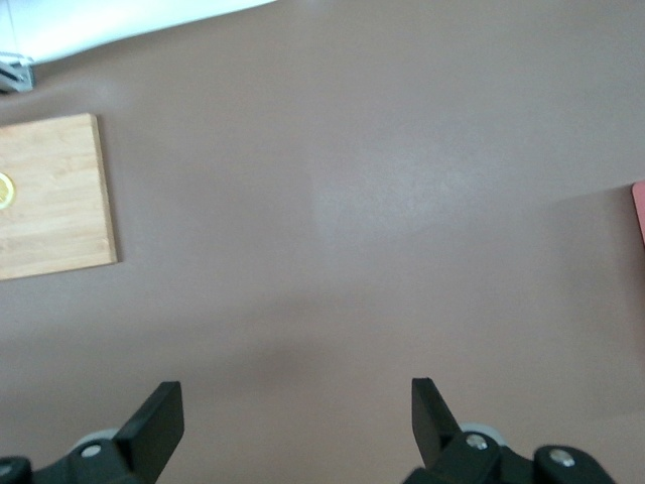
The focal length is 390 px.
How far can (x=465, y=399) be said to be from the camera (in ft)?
1.943

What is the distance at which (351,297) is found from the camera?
0.600 meters

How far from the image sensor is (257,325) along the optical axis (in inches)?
23.89

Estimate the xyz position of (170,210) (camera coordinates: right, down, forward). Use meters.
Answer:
(-0.242, -0.052, 0.612)

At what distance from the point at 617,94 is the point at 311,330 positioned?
1.902ft

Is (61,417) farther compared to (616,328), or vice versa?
(61,417)

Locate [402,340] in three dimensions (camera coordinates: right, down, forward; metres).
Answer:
(0.119, 0.148, 0.596)

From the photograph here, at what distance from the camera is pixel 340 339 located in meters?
0.601

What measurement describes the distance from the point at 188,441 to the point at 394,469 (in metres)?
0.325

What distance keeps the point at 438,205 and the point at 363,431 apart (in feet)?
1.201

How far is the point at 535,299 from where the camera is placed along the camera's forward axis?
586 millimetres

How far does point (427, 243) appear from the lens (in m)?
0.594

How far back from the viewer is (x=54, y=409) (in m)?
0.624

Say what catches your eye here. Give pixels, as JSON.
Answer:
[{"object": "bin", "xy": [639, 212]}]

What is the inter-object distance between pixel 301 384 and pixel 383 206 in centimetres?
30.3

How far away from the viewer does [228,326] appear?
60.9cm
